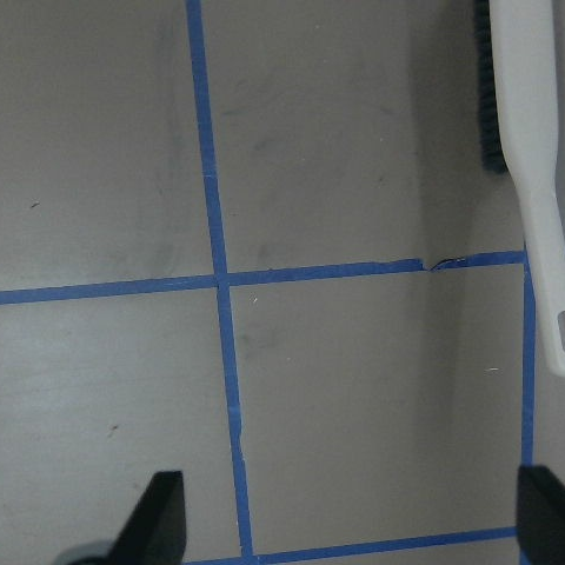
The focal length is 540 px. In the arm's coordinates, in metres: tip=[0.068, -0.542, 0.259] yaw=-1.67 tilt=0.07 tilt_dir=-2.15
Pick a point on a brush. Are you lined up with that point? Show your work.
Brush: pixel (530, 153)
Going straight down, the gripper lands at: (302, 315)
Gap right in the picture ≈ 0.148 m
Gap up in the picture ≈ 0.116 m
Picture right, in the arm's axes = (cos(yaw), sin(yaw)) = (cos(-1.67), sin(-1.67)) = (-0.099, -0.995)
Picture up, in the arm's axes = (-sin(yaw), cos(yaw)) = (0.995, -0.099)
Move = gap right · picture right + gap up · picture up = 0.148 · (-0.099, -0.995) + 0.116 · (0.995, -0.099) = (0.101, -0.159) m
New position = tip + move = (0.068, -0.542) + (0.101, -0.159) = (0.169, -0.701) m
Length of the move = √(0.101² + (-0.159)²) = 0.188 m
Lined up (within 0.02 m)? 0.188 ≥ 0.02, so no
